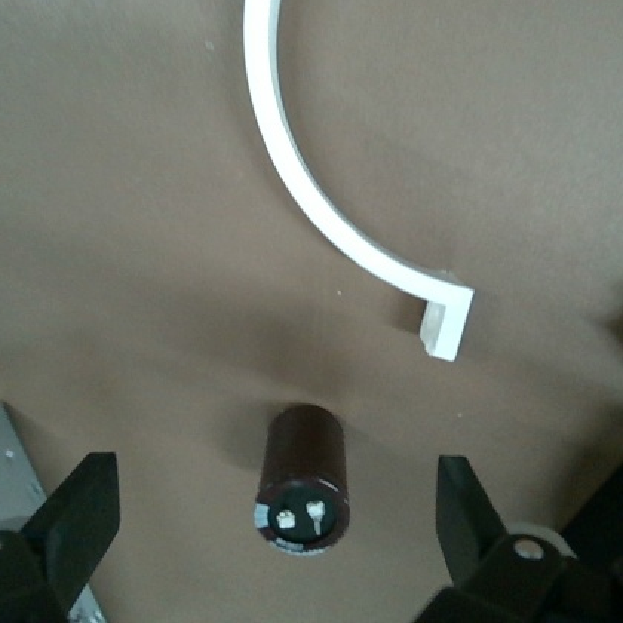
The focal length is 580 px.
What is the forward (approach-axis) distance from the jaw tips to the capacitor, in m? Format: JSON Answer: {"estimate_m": 0.01}
